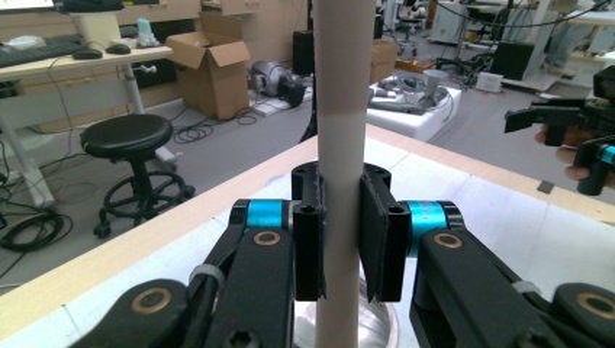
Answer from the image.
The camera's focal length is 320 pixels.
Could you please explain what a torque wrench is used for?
A torque wrench is used to tighten a nut or bolt to a specific torque.
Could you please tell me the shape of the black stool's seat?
The stool's seat is round.
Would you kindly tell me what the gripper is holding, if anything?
A pale upright rod.
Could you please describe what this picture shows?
A black robot gripper is working over a white-topped table in a cluttered lab, with a stool, desks, boxes and cables in the background.
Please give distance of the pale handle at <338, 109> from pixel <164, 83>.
around 110.4 inches
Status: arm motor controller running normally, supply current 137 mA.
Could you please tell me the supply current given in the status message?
The supply current is 137 mA.
